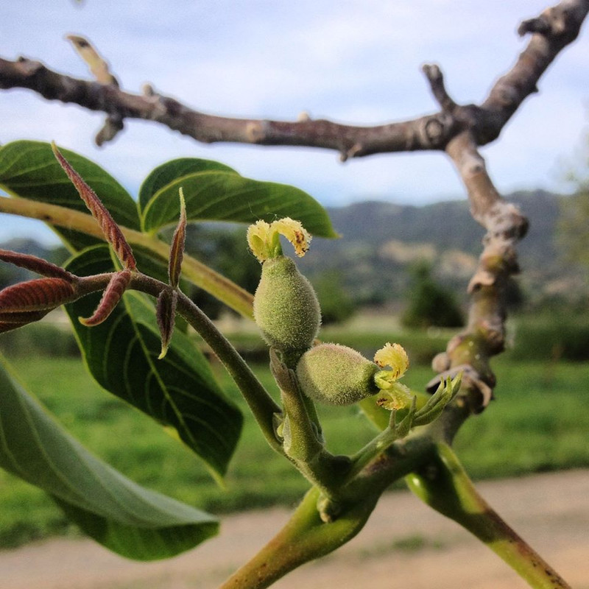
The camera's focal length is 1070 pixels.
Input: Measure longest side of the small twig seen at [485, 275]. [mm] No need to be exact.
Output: 56 mm
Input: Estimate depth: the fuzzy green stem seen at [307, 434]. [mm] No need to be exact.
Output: 141 mm
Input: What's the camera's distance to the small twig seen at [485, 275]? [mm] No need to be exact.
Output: 215 mm
